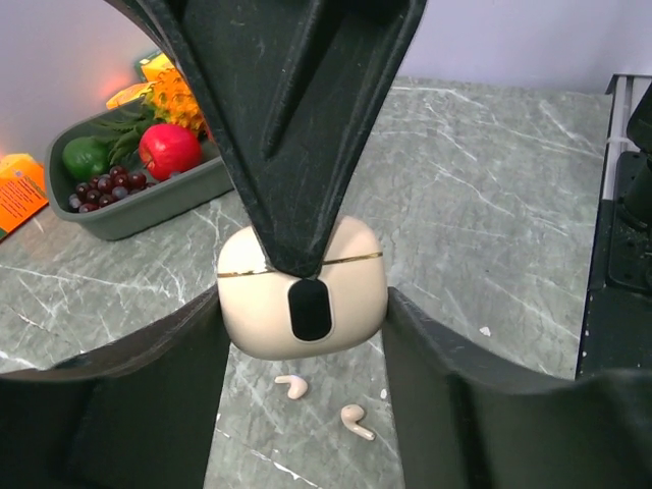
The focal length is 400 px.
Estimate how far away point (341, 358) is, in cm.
35.6
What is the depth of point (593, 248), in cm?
39.4
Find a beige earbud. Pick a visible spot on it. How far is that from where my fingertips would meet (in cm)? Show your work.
Where the fingertips would meet: at (308, 294), depth ~ 14.9 cm
Beige earbud: at (351, 413), depth ~ 31.3 cm
Ahead = object depth - fingertip depth = 31.3 - 14.9 = 16.4 cm
Right of the fingertips ~ 2.7 cm
Down from the fingertips ~ 11.3 cm
Distance = sqrt(ahead**2 + right**2 + down**2) = sqrt(16.4**2 + 2.7**2 + 11.3**2) = 20.1 cm
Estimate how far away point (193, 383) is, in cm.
10.3
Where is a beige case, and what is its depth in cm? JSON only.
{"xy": [255, 305], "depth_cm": 11.7}
